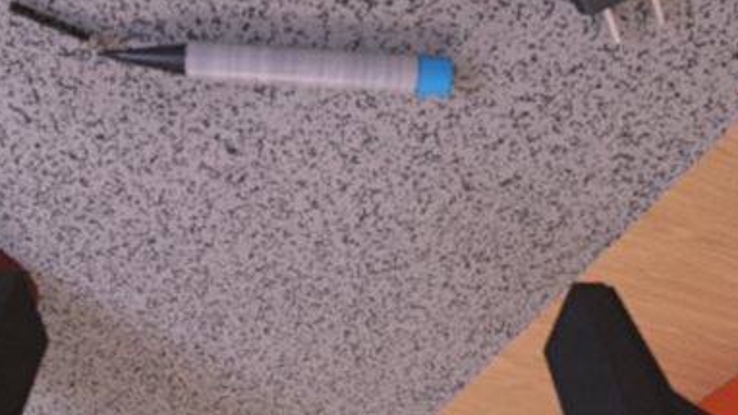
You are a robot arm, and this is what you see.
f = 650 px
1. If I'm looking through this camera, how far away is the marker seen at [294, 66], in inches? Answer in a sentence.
Along the camera's viewing axis, the marker seen at [294, 66] is 7.9 in out.
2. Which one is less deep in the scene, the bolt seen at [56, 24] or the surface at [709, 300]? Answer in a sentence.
Looking at the bolt seen at [56, 24] and the surface at [709, 300], what sits nearer the lens is the bolt seen at [56, 24].
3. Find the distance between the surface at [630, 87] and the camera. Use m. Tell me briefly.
The surface at [630, 87] sits 0.230 m from the camera.
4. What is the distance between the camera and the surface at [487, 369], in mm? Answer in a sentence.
The surface at [487, 369] has a depth from the camera of 1600 mm.
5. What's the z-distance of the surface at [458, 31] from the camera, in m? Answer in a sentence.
The estimated depth of the surface at [458, 31] from the camera is 0.210 m.
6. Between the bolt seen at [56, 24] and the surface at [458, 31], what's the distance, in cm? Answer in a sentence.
The actual distance between the bolt seen at [56, 24] and the surface at [458, 31] is close to 12.6 cm.
